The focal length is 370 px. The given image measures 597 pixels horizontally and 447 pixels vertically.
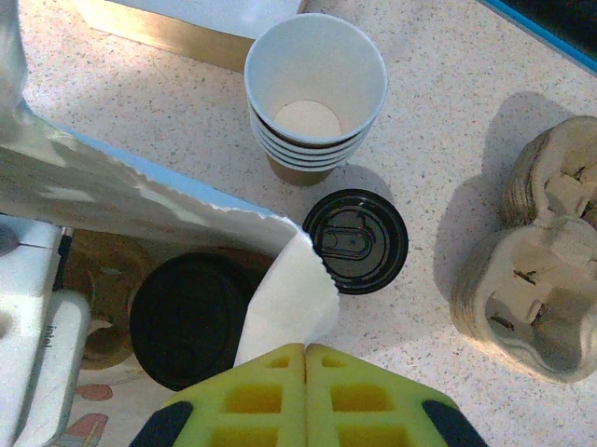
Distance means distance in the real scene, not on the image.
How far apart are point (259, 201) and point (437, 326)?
0.205 metres

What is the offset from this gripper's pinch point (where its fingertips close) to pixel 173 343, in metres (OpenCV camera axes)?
(-0.078, 0.035, 0.125)

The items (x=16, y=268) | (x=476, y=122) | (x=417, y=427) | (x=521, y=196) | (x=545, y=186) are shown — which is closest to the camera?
(x=417, y=427)

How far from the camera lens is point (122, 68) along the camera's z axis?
0.369 m

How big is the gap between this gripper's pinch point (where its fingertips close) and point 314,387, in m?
0.025

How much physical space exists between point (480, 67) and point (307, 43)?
0.250 metres

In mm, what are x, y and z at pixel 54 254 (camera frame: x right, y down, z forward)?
(-63, 7, 93)

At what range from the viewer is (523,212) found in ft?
0.977

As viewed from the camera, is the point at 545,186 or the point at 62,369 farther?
the point at 545,186

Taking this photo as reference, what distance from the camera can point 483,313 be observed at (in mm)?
265

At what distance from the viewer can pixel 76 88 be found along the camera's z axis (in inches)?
14.23

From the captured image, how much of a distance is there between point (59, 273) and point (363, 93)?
0.701ft

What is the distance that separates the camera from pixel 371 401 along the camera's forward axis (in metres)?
0.072

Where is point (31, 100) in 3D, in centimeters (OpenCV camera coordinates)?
(-26.4, -12.5, 35.5)

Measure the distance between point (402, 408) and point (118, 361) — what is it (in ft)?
0.900

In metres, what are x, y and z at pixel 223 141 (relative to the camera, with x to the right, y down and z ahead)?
(-0.075, -0.085, 0.361)

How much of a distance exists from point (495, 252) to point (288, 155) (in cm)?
17.1

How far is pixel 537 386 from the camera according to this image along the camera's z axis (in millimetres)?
335

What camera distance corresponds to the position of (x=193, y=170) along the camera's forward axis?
13.90 inches

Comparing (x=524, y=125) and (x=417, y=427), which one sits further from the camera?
(x=524, y=125)

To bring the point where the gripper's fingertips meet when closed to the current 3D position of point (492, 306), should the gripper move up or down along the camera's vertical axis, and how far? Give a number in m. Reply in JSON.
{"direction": "down", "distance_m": 0.033}

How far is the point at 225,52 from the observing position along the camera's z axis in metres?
0.346

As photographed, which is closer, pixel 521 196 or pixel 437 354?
pixel 521 196

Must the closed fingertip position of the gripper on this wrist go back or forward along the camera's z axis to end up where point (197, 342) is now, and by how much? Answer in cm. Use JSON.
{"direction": "forward", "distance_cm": 12.5}

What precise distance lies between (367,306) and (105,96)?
0.329 metres

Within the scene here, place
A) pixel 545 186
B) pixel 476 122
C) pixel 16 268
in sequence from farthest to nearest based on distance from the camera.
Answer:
pixel 476 122 > pixel 545 186 > pixel 16 268

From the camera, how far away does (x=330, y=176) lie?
36.1 cm
